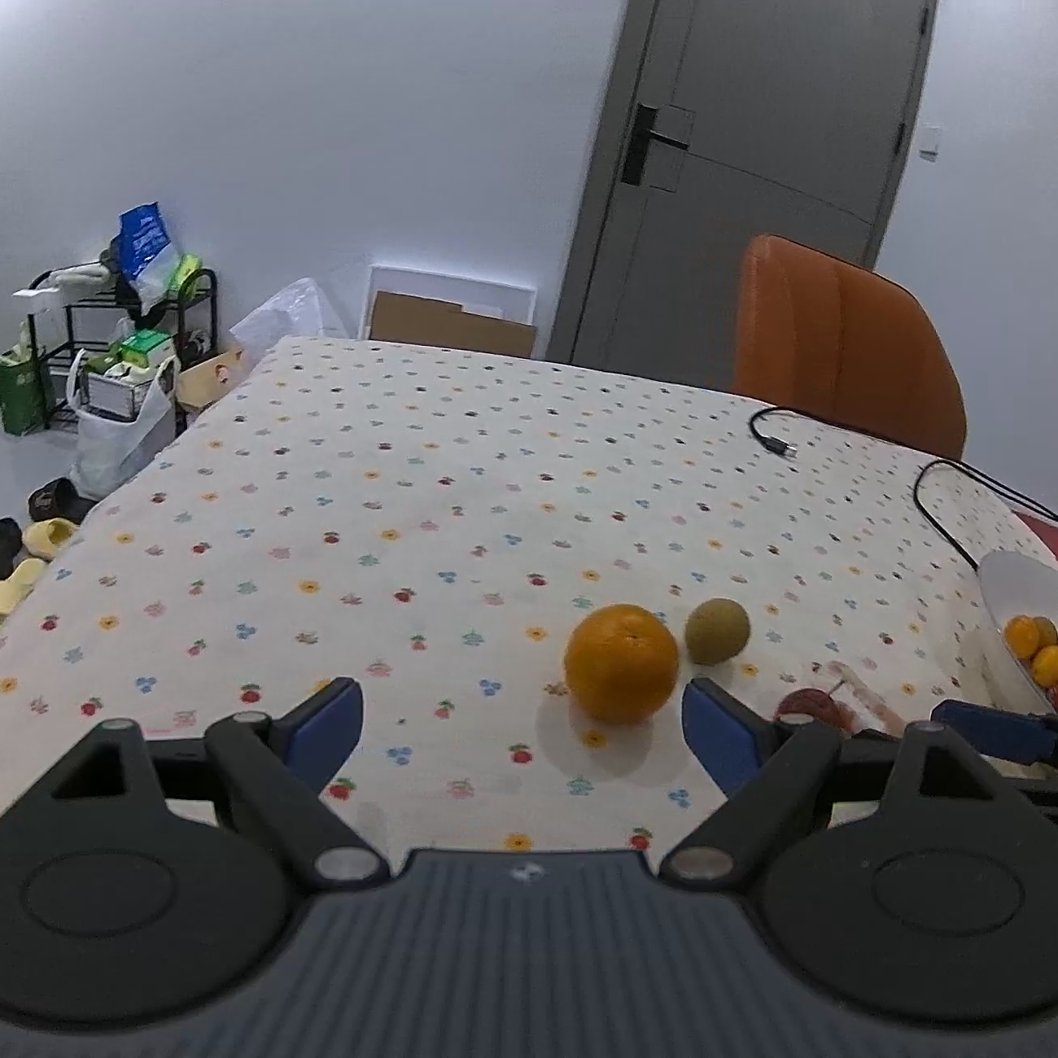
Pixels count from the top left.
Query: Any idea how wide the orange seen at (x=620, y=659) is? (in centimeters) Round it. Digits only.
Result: 4
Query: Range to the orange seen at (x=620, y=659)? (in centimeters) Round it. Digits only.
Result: 18
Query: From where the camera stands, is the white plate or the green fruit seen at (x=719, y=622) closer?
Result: green fruit
